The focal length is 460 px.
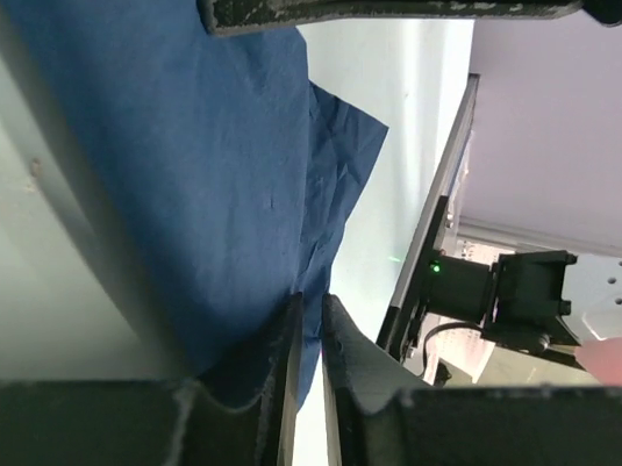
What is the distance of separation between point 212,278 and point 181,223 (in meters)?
0.017

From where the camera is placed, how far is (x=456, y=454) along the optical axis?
1.19 inches

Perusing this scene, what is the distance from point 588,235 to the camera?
74.4 centimetres

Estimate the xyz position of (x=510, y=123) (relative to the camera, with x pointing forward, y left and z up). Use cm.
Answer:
(65.8, -28.9, 15.7)

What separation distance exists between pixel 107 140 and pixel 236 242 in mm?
39

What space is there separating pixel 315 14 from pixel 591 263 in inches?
15.20

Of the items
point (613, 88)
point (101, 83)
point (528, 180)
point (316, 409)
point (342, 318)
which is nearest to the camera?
point (101, 83)

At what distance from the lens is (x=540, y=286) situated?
15.90 inches

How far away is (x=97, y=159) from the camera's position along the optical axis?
7.0 centimetres

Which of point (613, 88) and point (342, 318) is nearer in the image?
point (342, 318)

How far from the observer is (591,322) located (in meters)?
0.372

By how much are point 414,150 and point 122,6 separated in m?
0.289

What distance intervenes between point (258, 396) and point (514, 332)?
40.1 centimetres

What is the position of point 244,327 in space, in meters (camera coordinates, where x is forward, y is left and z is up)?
(0.113, 0.017, -0.024)

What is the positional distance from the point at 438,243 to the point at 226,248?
448mm

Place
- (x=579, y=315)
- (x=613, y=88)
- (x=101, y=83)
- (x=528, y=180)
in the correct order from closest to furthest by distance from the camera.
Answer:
(x=101, y=83), (x=579, y=315), (x=613, y=88), (x=528, y=180)

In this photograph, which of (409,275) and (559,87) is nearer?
(409,275)

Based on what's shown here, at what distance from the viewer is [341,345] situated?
0.097 meters

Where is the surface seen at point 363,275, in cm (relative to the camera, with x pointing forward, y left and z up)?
(26.8, -3.1, -2.6)

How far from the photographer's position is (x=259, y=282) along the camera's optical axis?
114 mm

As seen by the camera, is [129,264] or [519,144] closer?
[129,264]

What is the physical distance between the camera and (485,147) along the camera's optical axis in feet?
2.304

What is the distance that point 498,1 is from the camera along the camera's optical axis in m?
0.100
